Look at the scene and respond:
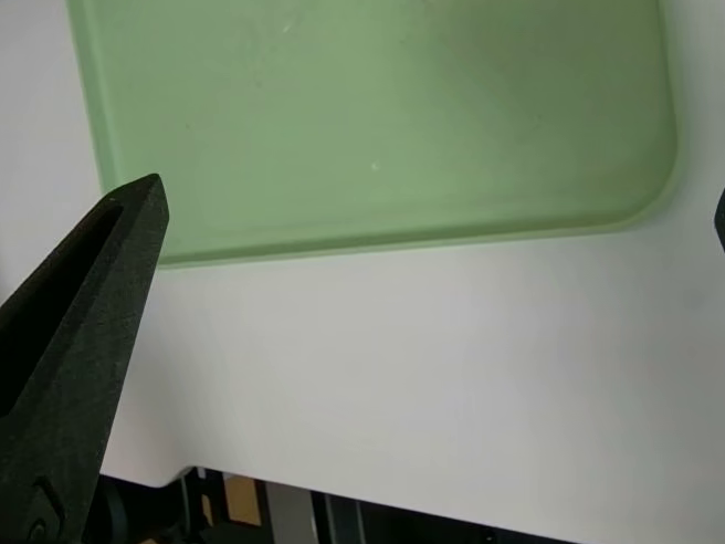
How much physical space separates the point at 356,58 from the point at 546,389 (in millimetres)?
181

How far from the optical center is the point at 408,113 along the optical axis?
335mm

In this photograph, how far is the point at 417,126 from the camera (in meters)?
0.33

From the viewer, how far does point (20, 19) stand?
1.778ft

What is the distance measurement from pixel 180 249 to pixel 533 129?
25.7 centimetres

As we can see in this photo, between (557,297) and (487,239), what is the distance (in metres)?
0.04

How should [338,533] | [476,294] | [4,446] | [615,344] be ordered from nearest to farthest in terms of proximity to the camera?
[4,446] → [615,344] → [476,294] → [338,533]

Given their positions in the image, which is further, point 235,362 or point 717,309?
point 235,362

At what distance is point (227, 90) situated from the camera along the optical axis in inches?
16.15

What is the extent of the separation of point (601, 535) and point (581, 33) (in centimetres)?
21.6

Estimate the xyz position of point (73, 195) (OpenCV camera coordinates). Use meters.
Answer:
(-0.217, -0.058, 0.541)

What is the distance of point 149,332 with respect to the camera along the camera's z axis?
51.1 centimetres

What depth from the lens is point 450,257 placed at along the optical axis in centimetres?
33.9

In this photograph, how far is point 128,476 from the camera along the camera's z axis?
0.57 metres

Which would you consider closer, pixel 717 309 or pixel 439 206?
pixel 717 309

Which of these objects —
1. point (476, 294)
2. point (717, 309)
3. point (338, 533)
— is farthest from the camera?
point (338, 533)

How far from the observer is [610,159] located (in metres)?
0.28

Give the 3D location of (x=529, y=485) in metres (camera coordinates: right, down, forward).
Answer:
(0.078, 0.099, 0.338)

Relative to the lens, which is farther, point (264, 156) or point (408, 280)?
point (264, 156)

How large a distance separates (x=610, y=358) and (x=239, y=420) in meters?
0.25

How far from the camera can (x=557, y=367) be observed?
31.6 cm

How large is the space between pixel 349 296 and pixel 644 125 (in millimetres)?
177

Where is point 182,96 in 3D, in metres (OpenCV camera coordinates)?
(-0.110, -0.108, 0.435)
